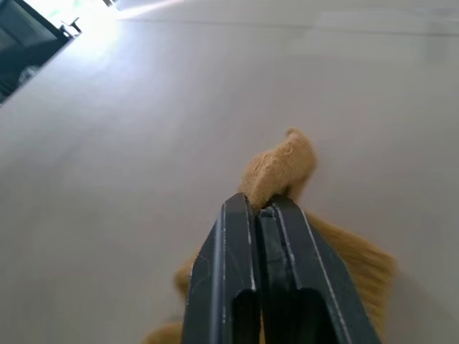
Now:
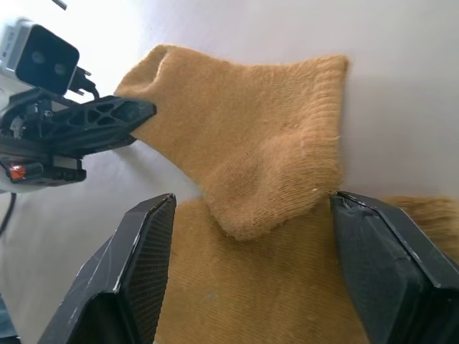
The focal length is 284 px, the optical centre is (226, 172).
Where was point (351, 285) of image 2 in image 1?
on the gripper
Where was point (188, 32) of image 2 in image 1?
[229, 99]
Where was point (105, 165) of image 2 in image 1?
[101, 209]
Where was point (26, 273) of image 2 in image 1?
out of view
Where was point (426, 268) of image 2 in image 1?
on the gripper
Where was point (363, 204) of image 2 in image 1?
on the gripper
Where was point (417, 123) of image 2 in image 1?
out of view
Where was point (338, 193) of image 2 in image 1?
on the gripper
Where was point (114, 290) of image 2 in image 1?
on the gripper
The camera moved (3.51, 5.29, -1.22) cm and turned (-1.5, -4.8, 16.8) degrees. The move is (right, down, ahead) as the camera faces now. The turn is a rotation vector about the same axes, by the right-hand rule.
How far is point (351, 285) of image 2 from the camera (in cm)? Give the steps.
Match in image 1: it moves with the camera, so can't triangulate
Depth ≈ 7.9 cm
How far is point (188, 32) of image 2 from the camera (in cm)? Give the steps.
Match in image 1: (229, 99)
Lens distortion: small
Without the rotation = (229, 99) rotated by (1.5, 4.8, -16.8) degrees = (230, 90)
Disparity in y = 90 - 32 = 58 px
Pixels from centre = 90 - 172 = -82 px
Depth = (focal length × move down - pixels from centre × move ahead) / disparity = (284 × 5.29 - (-82) × (-1.22)) / 58 = (1502.36 - 100.04) / 58 = 1402.32 / 58 = 24.2 cm
